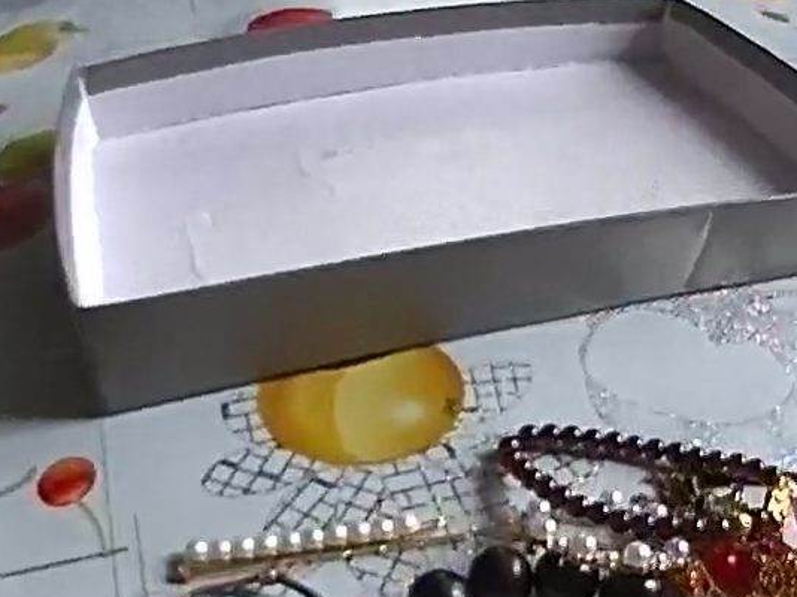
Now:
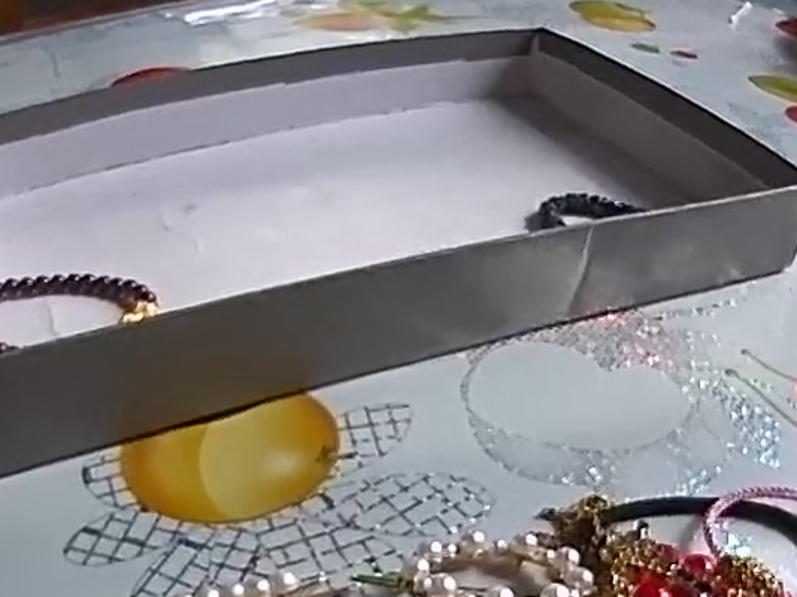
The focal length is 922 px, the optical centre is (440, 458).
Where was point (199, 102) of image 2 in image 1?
[337, 50]
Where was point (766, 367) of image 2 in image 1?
out of view
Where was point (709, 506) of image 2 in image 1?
out of view
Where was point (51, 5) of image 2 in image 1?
out of view
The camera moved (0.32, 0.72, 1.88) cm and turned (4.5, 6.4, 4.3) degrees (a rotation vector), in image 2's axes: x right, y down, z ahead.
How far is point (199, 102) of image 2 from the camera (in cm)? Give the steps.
Same point in image 1: (337, 50)
Lens distortion: too large to triangulate
Estimated depth ≈ 36.7 cm
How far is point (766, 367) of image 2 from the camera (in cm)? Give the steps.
Same point in image 1: out of view, so can't triangulate
Estimated depth ≈ 27.4 cm
